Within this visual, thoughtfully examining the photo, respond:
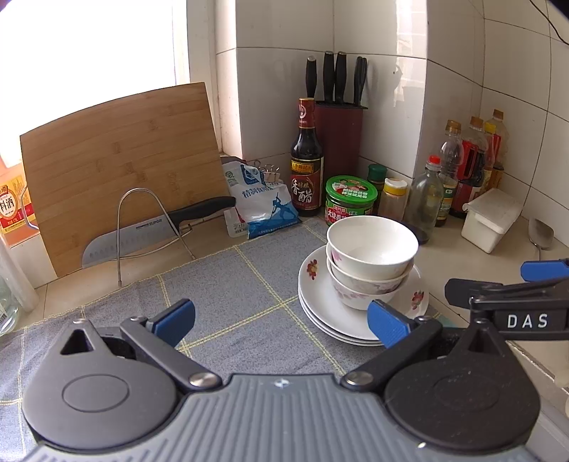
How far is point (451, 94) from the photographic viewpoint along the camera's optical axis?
0.437 meters

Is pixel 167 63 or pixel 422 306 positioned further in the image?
pixel 167 63

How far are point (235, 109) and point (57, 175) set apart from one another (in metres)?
0.361

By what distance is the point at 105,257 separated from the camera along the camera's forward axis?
36.7cm

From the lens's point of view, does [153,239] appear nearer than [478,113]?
Yes

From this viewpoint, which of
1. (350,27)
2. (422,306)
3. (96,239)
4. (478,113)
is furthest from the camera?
(478,113)

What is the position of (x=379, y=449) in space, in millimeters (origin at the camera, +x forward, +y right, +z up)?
(33, 18, -38)

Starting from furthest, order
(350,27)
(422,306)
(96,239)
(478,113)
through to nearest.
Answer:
(478,113) > (350,27) > (96,239) > (422,306)

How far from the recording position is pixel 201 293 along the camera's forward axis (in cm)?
38.4

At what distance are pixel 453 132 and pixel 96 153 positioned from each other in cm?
66.1

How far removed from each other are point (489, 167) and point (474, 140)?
0.113 meters

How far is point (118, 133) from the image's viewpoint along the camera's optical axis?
1.150 feet

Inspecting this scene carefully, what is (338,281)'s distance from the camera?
12.17 inches

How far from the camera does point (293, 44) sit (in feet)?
1.514

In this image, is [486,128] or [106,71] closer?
[106,71]

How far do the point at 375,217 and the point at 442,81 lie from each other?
36.6 centimetres

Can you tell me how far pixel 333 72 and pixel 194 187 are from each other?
383mm

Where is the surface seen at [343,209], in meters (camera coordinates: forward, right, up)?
(0.486, 0.117, 0.054)

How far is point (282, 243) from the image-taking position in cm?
48.4

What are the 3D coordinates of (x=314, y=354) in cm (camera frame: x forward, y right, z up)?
(29.7, 4.2, -14.1)

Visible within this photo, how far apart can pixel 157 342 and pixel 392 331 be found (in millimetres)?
99

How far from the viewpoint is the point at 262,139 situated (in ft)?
1.790

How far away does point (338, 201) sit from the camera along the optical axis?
0.485 metres
